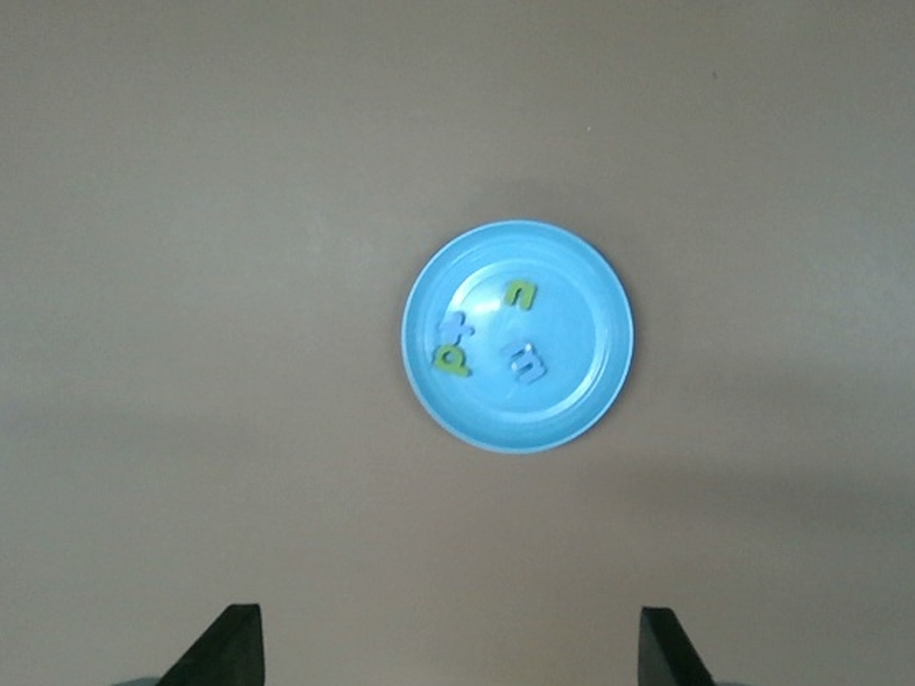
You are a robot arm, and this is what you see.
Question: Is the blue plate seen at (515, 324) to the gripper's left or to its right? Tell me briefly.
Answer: My answer: right.

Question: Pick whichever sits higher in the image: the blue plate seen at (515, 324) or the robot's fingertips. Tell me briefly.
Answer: In the image, the blue plate seen at (515, 324) appears higher than the robot's fingertips.

